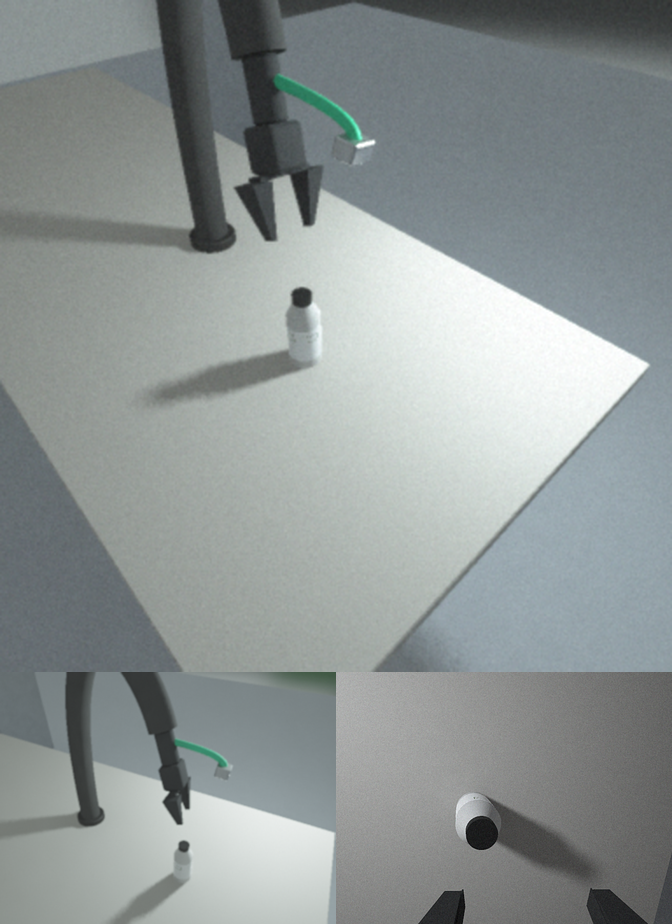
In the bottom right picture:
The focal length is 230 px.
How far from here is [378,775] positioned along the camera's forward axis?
304 millimetres

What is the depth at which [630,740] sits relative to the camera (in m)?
0.368

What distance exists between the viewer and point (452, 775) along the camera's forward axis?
1.057 ft

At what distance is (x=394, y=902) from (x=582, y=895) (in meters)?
0.299

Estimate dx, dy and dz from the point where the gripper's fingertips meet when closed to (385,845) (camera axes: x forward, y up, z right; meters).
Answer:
(0.204, -0.015, -0.176)

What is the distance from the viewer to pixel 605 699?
0.349 metres

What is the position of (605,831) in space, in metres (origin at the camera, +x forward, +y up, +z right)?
(0.384, -0.057, 0.170)

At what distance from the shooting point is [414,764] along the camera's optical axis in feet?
1.020

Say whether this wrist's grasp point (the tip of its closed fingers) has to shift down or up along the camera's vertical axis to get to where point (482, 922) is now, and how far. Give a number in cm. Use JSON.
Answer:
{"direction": "down", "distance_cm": 14.8}

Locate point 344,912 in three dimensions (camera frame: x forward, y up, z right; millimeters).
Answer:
(322, -160, -223)

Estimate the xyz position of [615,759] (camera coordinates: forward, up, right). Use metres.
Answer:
(0.368, 0.061, 0.178)

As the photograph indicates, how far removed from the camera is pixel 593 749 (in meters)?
0.357

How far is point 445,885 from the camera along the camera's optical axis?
0.344m

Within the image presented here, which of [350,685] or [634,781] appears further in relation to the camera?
[634,781]

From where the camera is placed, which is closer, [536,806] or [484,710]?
[484,710]

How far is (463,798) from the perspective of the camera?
303 millimetres

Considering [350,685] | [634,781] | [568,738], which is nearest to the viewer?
[350,685]

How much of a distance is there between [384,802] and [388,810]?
0.43 inches

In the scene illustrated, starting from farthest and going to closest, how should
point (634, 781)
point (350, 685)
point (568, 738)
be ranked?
point (634, 781)
point (568, 738)
point (350, 685)

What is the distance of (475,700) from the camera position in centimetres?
31.4

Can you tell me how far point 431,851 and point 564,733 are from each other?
0.262 meters

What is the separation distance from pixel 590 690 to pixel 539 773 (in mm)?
145

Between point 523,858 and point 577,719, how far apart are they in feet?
0.748

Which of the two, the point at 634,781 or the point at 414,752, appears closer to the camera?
the point at 414,752

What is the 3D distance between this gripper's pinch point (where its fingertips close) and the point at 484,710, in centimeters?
26.8

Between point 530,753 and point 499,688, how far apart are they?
0.100 m

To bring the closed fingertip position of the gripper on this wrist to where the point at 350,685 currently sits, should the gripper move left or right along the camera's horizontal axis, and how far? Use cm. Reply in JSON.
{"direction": "left", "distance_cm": 20.0}
